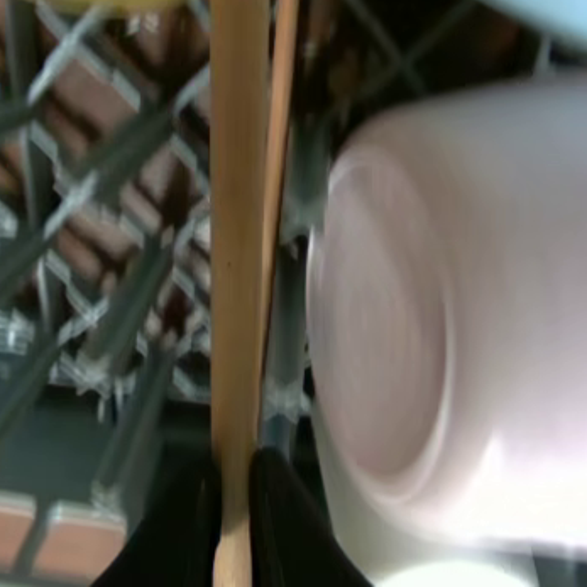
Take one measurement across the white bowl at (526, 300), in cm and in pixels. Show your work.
Actual span ≈ 9.7 cm
Edge pixels: (532, 82), (537, 547)
Span in the image = √((537 - 532)² + (547 - 82)²) = 465 px
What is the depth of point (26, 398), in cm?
22.4
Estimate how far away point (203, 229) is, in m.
0.221
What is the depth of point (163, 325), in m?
0.246
